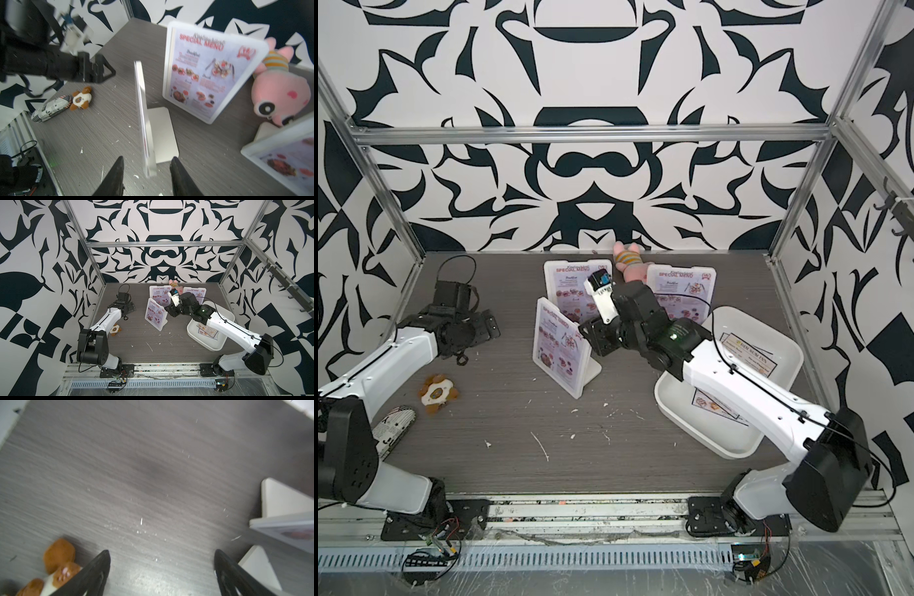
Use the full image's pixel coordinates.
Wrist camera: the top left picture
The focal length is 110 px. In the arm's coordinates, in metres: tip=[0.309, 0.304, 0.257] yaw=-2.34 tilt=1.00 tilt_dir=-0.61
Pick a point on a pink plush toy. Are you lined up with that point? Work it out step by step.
Pink plush toy: at (281, 91)
Going straight down, the gripper lands at: (171, 164)
Gap right in the picture ≈ 0.260 m
Gap up in the picture ≈ 0.136 m
Picture right, in the arm's axes = (cos(yaw), sin(yaw)) = (cos(-2.34), sin(-2.34)) = (-0.696, -0.718)
Picture up, in the arm's axes = (-sin(yaw), cos(yaw)) = (0.718, -0.696)
Move = gap right × picture right + gap up × picture up = 0.260 × (-0.696, -0.718) + 0.136 × (0.718, -0.696) = (-0.083, -0.281) m
Target = tip + move = (0.309, 0.304) + (-0.083, -0.281) = (0.226, 0.023) m
Length of the move = √((-0.083)² + (-0.281)²) = 0.293 m
Lined up (within 0.02 m)? 0.293 ≥ 0.02, so no
